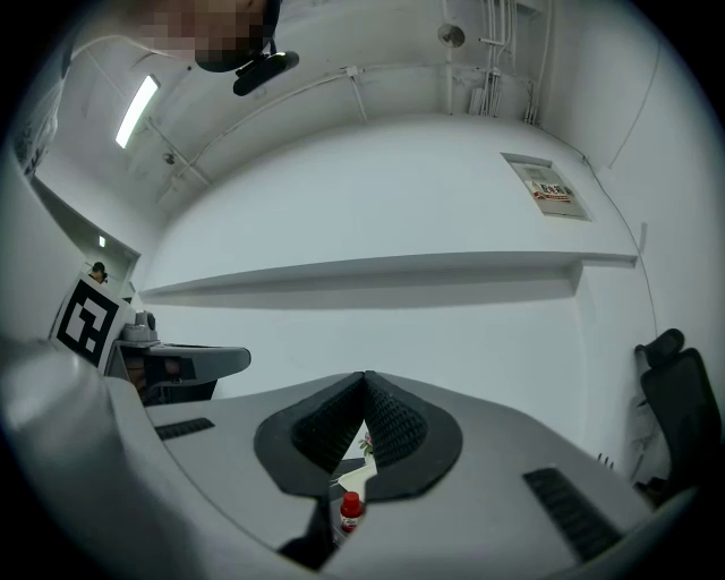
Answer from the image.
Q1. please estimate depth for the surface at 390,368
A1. 64.0 cm.

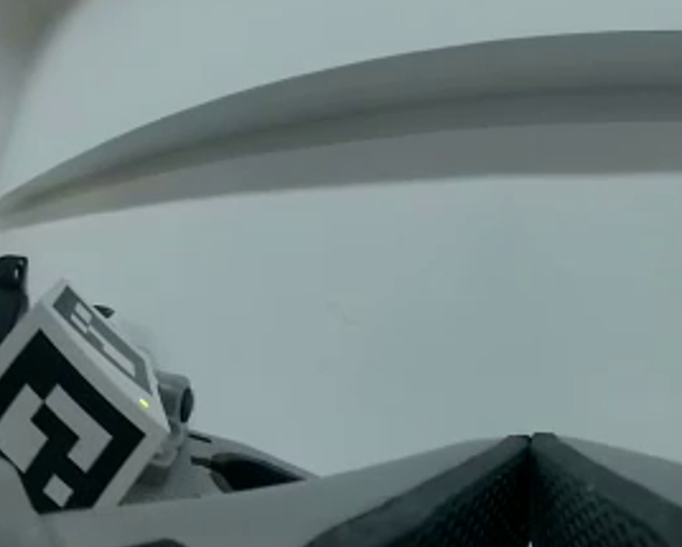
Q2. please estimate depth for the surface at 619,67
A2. 44.4 cm.

